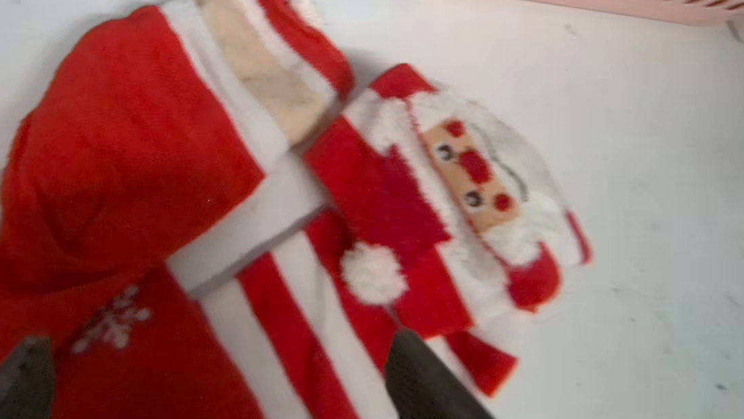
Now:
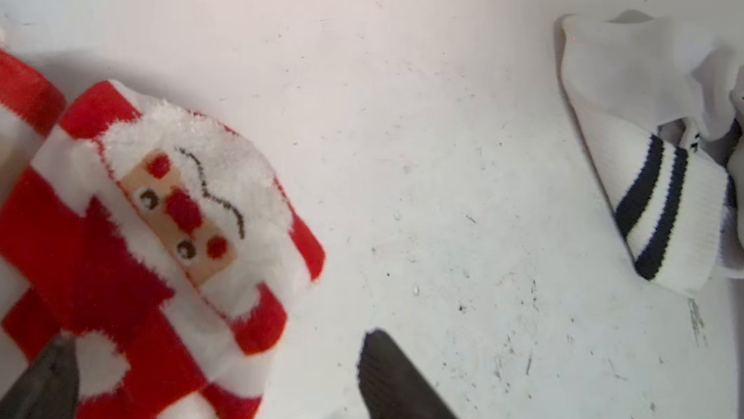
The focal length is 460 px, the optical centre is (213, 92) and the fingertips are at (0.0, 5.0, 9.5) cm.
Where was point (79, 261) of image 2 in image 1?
[377, 189]
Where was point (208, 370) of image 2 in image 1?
[475, 313]
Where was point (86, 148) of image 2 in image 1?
[396, 105]
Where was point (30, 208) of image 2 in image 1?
[341, 142]
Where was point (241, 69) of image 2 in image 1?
[489, 94]
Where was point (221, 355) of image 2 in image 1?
[491, 301]
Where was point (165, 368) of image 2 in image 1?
[436, 301]
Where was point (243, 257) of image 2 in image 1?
[526, 216]
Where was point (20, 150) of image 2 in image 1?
[328, 106]
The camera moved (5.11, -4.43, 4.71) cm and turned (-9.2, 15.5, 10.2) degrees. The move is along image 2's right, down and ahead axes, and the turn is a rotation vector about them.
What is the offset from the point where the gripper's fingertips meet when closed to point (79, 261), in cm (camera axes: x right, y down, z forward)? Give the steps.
Same point in image 1: (377, 189)
Lens distortion: small
Corrected for the turn = (377, 189) rotated by (9.2, -15.5, -10.2) degrees = (252, 93)
Disparity in x = 252 - 79 = 173 px
Pixels from centre = 252 - 213 = 39 px
Depth = (focal length · move right - pixels from centre · move ahead) / disparity = (460 · 5.11 - 39 · 4.71) / 173 = (2350.6 - 183.69) / 173 = 2166.91 / 173 = 12.5 cm
Right of the camera ≈ -3.7 cm
Down from the camera ≈ 4.3 cm
From the fingertips = (right, down, depth) - fingertips = (-3.7, 4.3, 12.5) - (0.0, 5.0, 9.5) = (-3.7, -0.7, 3.0) cm
Is that point where the fingertips would close? no
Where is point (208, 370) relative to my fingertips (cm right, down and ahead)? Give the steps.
Same point in image 1: (475, 313)
Lens distortion: small
Corrected for the turn = (475, 313) rotated by (9.2, -15.5, -10.2) degrees = (343, 179)
Disparity in y = 179 - 370 = -191 px
Pixels from centre = 179 - 92 = 87 px
Depth = (focal length · move down - pixels from centre · move ahead) / disparity = (460 · (-4.43) - 87 · 4.71) / (-191) = (-2037.8 - 409.77) / (-191) = -2447.57 / (-191) = 12.8 cm
Right of the camera ≈ -0.1 cm
Down from the camera ≈ 7.2 cm
From the fingertips = (right, down, depth) - fingertips = (-0.1, 7.2, 12.8) - (0.0, 5.0, 9.5) = (-0.1, 2.2, 3.3) cm
Is that point where the fingertips would close? no
